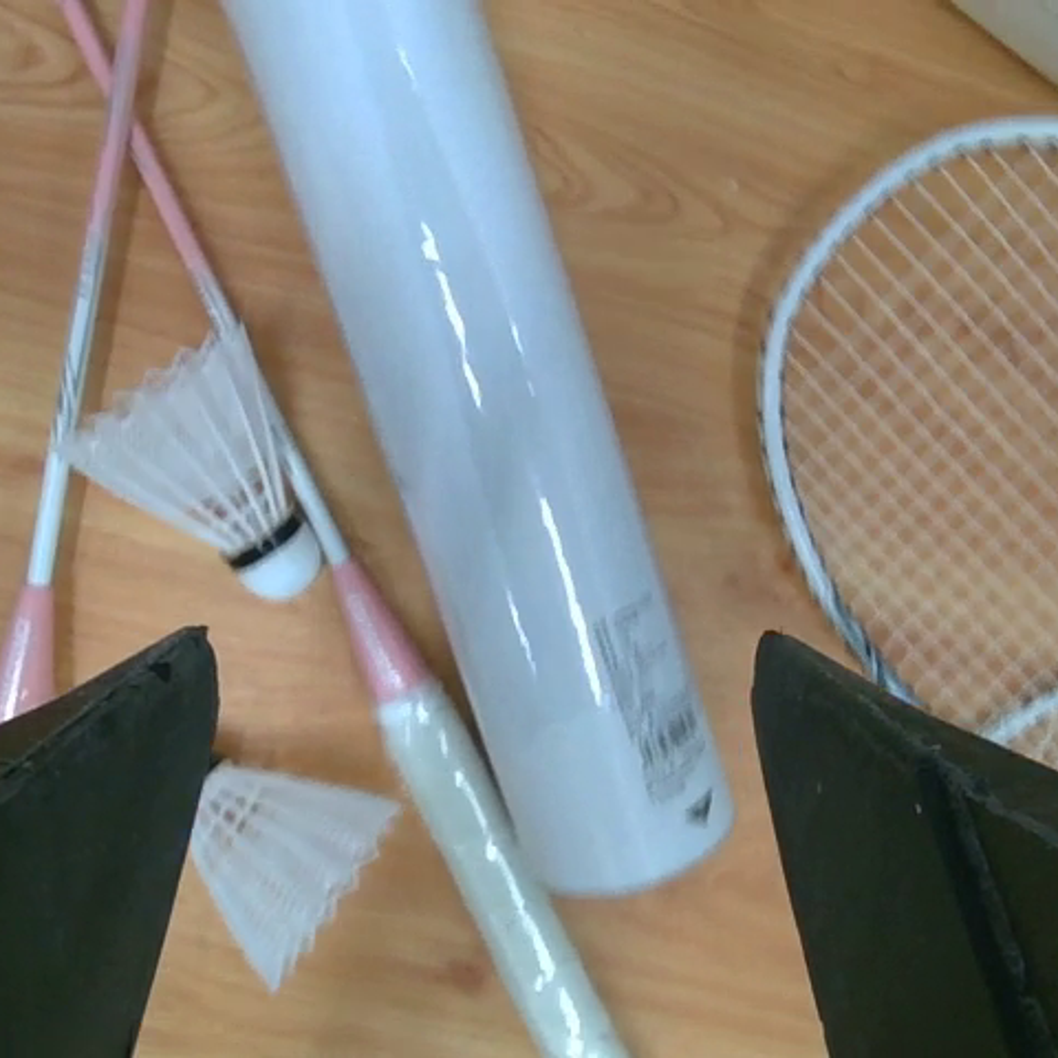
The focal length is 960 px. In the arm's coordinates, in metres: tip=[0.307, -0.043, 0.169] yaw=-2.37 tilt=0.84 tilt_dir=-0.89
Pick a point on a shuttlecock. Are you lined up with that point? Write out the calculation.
Shuttlecock: pixel (184, 452)
Spot straight below the gripper: (445, 580)
Error right in the picture ≈ -0.070 m
Error up in the picture ≈ 0.034 m
Picture right, in the arm's axes = (cos(yaw), sin(yaw)) = (cos(-2.37), sin(-2.37)) = (-0.717, -0.697)
Picture up, in the arm's axes = (-sin(yaw), cos(yaw)) = (0.697, -0.717)
Move = error right × picture right + error up × picture up = -0.070 × (-0.717, -0.697) + 0.034 × (0.697, -0.717) = (0.074, 0.024) m
Goal = tip + move = (0.307, -0.043) + (0.074, 0.024) = (0.381, -0.019) m
Length of the move = √(0.074² + 0.024²) = 0.078 m
Lined up (within 0.02 m)? 0.078 ≥ 0.02, so no
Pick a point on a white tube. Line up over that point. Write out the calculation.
White tube: pixel (380, 87)
Spot straight below the gripper: (445, 580)
Error right in the picture ≈ -0.018 m
Error up in the picture ≈ 0.122 m
Picture right, in the arm's axes = (cos(yaw), sin(yaw)) = (cos(-2.37), sin(-2.37)) = (-0.717, -0.697)
Picture up, in the arm's axes = (-sin(yaw), cos(yaw)) = (0.697, -0.717)
Move = error right × picture right + error up × picture up = -0.018 × (-0.717, -0.697) + 0.122 × (0.697, -0.717) = (0.098, -0.075) m
Goal = tip + move = (0.307, -0.043) + (0.098, -0.075) = (0.405, -0.118) m
Length of the move = √(0.098² + (-0.075)²) = 0.123 m
Lined up before moving (within 0.02 m)? 0.123 ≥ 0.02, so no
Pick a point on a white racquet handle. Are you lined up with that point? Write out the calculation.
White racquet handle: pixel (424, 732)
Spot straight below the gripper: (445, 580)
Error right in the picture ≈ -0.004 m
Error up in the picture ≈ -0.050 m
Picture right, in the arm's axes = (cos(yaw), sin(yaw)) = (cos(-2.37), sin(-2.37)) = (-0.717, -0.697)
Picture up, in the arm's axes = (-sin(yaw), cos(yaw)) = (0.697, -0.717)
Move = error right × picture right + error up × picture up = -0.004 × (-0.717, -0.697) + (-0.050) × (0.697, -0.717) = (-0.032, 0.039) m
Goal = tip + move = (0.307, -0.043) + (-0.032, 0.039) = (0.275, -0.004) m
Length of the move = √((-0.032)² + 0.039²) = 0.050 m
Lined up (within 0.02 m)? 0.050 ≥ 0.02, so no
